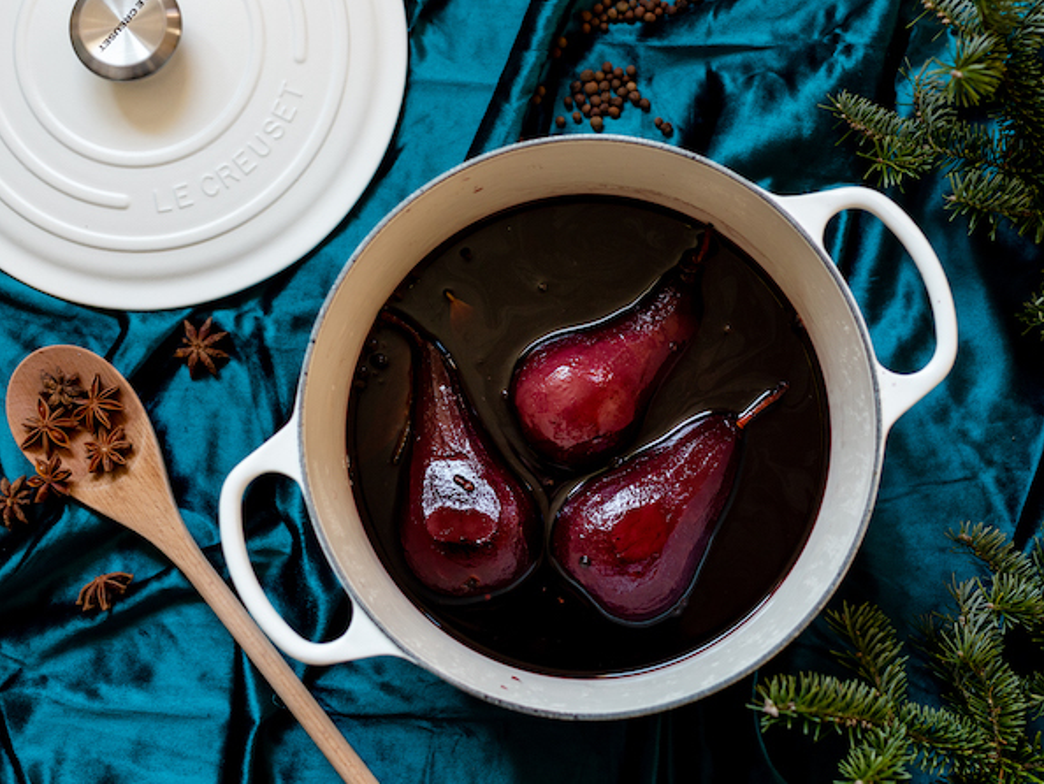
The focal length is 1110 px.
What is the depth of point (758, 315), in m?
0.465
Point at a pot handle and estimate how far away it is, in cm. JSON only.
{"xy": [248, 580], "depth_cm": 41.3}
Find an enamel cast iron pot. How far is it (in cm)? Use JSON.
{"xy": [621, 178], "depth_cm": 45.3}
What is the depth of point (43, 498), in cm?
49.9
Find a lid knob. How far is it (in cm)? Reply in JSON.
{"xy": [125, 25], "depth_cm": 47.9}
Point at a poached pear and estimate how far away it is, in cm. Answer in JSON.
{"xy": [457, 487], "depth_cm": 44.8}
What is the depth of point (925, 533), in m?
0.492
